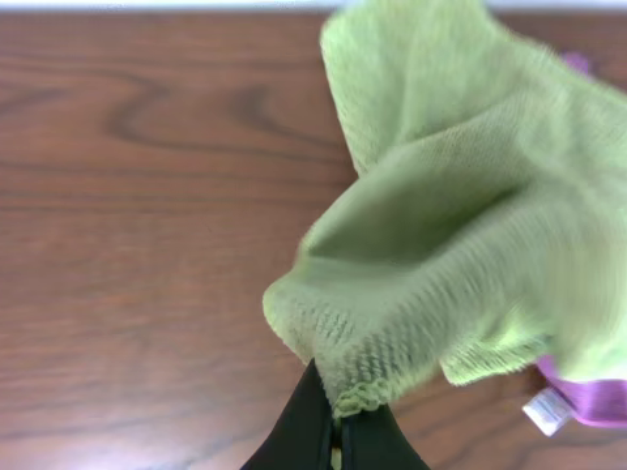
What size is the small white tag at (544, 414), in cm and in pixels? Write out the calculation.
Actual size ≈ 2.5 cm
Edges: (535, 424), (562, 397)
Apparent size = √((562 - 535)² + (424 - 397)²) = 38 px
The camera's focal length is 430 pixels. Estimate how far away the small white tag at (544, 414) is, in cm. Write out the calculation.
Distance from the camera = focal length · actual size / apparent size = 430 · 2.5 / 38 = 28.3 cm
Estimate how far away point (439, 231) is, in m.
0.261
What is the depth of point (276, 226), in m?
0.303
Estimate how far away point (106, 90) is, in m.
0.312
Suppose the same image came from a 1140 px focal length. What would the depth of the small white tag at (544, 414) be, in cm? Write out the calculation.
Distance from the camera = focal length · actual size / apparent size = 1140 · 2.5 / 38 = 75.0 cm
